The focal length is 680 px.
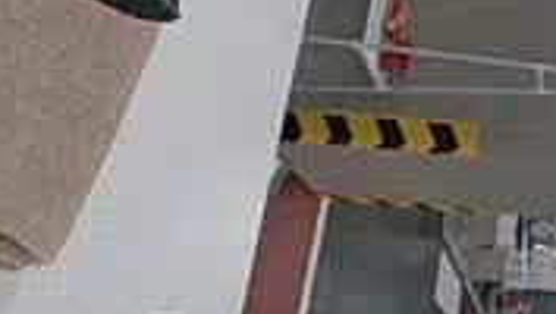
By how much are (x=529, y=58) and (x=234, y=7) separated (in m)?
1.921

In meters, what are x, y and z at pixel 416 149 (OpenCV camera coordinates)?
(0.481, -0.028, 2.344)

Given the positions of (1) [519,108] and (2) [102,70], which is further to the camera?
(1) [519,108]

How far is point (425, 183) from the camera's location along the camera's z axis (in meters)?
2.731

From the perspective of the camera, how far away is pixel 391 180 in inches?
109.79

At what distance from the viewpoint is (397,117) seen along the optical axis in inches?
92.83

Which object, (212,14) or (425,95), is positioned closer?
(212,14)

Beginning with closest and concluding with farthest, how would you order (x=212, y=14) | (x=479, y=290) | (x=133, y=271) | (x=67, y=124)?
(x=67, y=124), (x=133, y=271), (x=212, y=14), (x=479, y=290)

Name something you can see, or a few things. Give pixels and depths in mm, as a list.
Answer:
- towel (17, 89): 339 mm

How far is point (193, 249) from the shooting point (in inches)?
22.23

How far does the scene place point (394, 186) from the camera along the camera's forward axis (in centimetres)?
286.2

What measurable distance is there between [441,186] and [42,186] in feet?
8.251

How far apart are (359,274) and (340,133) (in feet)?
5.586

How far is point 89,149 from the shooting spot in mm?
375

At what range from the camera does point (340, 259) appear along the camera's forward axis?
3599 mm

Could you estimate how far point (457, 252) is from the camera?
7.275 meters

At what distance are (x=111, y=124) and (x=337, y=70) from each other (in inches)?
84.49

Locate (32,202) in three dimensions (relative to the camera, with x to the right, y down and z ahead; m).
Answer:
(-0.109, 0.021, 0.348)
